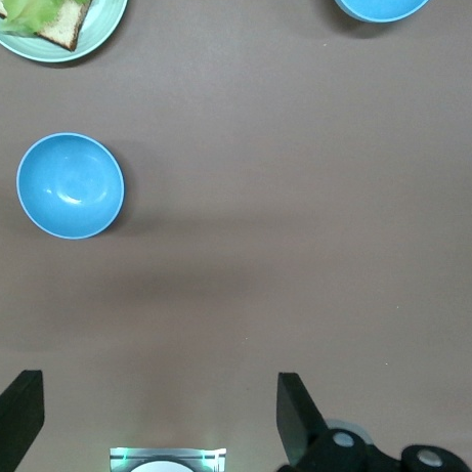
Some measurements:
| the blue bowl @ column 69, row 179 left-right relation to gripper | left |
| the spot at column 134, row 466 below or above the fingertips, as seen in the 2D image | below |
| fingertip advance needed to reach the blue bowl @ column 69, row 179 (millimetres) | 379 |
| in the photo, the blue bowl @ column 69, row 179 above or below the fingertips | above |
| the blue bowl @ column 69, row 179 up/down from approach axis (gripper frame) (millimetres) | up: 98 |
